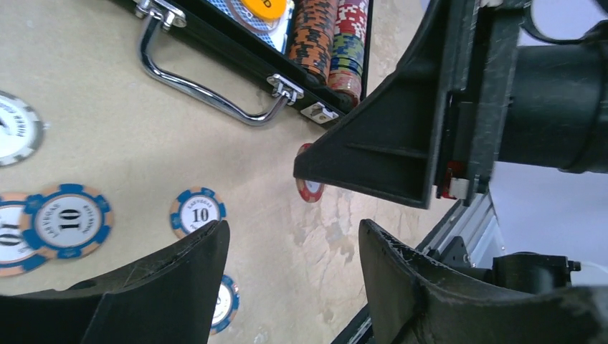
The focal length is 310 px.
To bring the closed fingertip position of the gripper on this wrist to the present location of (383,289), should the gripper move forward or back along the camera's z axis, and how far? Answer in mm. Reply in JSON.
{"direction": "back", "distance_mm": 50}

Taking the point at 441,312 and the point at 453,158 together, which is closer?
the point at 441,312

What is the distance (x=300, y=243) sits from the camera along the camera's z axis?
0.906 ft

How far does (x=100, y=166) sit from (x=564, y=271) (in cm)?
42.6

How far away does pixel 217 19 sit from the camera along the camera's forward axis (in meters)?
0.207

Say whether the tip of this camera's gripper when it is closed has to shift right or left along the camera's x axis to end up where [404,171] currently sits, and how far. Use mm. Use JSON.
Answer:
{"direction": "right", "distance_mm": 55}

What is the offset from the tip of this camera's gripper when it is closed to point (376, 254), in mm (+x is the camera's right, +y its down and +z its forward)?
(32, 3, -37)

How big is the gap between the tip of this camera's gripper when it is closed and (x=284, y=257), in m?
0.123

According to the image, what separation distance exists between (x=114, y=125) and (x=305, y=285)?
0.193 meters

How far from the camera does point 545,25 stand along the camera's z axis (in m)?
0.475

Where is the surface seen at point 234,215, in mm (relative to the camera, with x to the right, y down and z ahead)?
(-56, 31, 236)

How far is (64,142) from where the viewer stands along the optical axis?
0.170 metres

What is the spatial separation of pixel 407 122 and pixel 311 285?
7.31 inches

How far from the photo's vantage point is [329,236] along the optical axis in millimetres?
303

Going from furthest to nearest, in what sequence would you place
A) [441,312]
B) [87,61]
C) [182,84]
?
[182,84] → [87,61] → [441,312]

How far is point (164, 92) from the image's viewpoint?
213 mm

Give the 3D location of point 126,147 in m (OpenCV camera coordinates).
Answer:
(-0.114, -0.017, 0.192)

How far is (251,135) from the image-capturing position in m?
0.258

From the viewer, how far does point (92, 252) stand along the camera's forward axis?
171 mm

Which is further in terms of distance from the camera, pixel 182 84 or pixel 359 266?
pixel 359 266

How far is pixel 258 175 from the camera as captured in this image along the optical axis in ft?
0.843

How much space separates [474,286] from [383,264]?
0.105ft

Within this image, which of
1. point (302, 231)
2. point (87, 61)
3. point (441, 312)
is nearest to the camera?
point (441, 312)

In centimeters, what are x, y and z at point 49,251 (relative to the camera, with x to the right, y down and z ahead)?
(-13.1, 3.9, 15.4)

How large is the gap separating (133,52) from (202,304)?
0.577 feet

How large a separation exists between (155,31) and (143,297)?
0.182m

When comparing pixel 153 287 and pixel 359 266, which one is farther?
pixel 359 266
